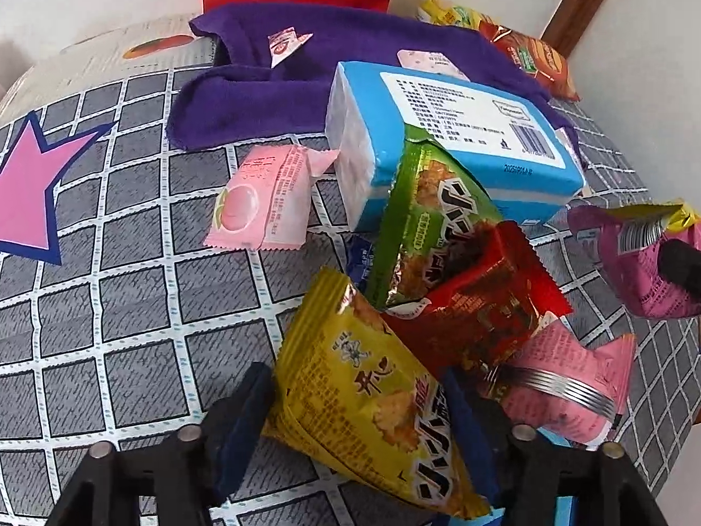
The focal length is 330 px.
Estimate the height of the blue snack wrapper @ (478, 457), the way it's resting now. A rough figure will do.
3 in
